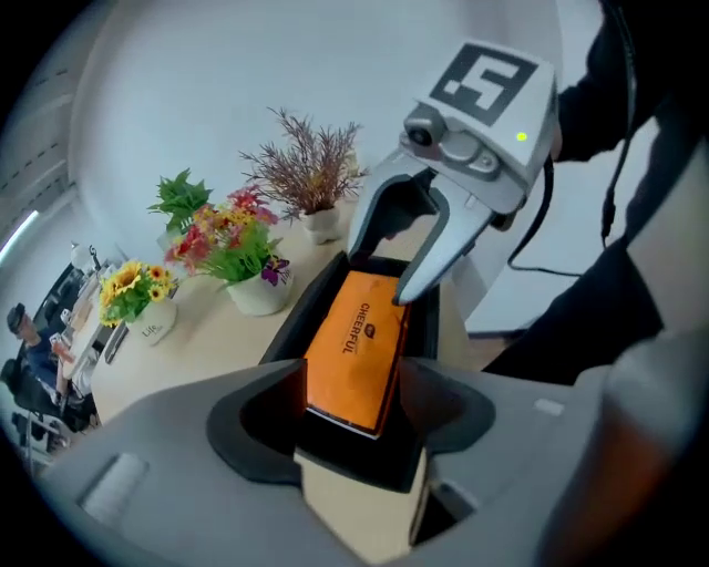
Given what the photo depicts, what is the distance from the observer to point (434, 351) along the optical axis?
0.413 feet

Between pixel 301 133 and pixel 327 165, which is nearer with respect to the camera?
pixel 301 133

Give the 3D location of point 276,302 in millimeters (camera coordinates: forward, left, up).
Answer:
(259, 128, -39)

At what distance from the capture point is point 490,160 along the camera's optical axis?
0.073 metres

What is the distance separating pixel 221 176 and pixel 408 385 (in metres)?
1.112

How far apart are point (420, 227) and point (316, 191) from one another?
0.895 feet

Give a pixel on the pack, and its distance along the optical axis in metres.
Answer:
[355,338], 0.147 metres

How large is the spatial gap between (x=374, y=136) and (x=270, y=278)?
31.35 inches

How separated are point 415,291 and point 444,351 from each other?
0.142 m

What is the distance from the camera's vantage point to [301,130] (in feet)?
0.743

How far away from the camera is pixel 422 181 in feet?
0.393

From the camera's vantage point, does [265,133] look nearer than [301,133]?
No

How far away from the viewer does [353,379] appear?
0.405 feet

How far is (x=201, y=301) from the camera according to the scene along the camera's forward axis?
1.007ft

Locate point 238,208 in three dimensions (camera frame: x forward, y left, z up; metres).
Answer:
(0.188, 0.155, 0.095)

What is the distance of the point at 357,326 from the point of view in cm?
15.5

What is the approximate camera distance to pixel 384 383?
12.0cm

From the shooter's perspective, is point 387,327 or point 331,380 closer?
point 331,380
